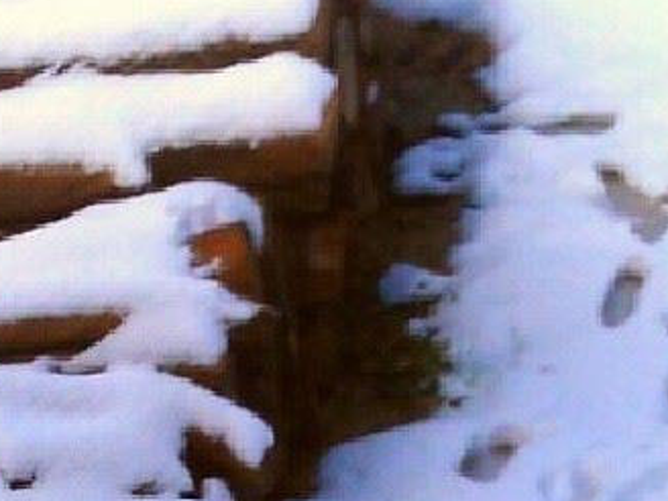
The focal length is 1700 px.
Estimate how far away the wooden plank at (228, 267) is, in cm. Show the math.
Opposite edges: (240, 223), (240, 298)
Actual size ≈ 13.1 cm
Size in the image = 298 - 223 = 75 px
Distance = focal length · actual size / size in the image = 1700 · 13.1 / 75 = 296.9 cm
